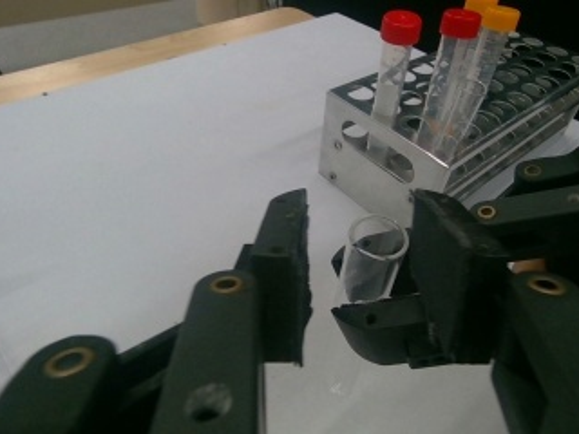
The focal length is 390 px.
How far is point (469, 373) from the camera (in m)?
0.214
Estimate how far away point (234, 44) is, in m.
0.471
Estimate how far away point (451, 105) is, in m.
0.254
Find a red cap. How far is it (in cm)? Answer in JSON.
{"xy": [400, 22], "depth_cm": 20.9}
